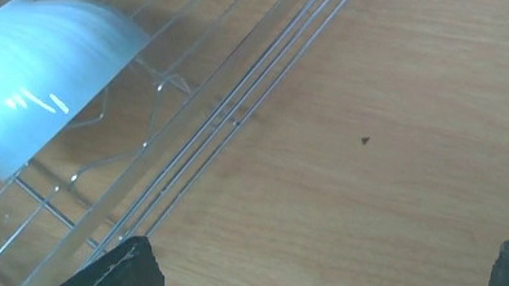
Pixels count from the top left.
is the gripper right of the white bowl near x=34, y=64
Reply YES or NO.
YES.

Looking at this frame, should the TCP go left to align with the dish rack near x=229, y=20? Reply YES or NO.
YES.

Ignoring left-right and up-down, how far ahead of the fingers along the tool axis is the white bowl near x=34, y=64 (centimetres)?
15.8 cm.

Camera distance of the dish rack near x=229, y=20 (centimetres)?
41.2 cm.

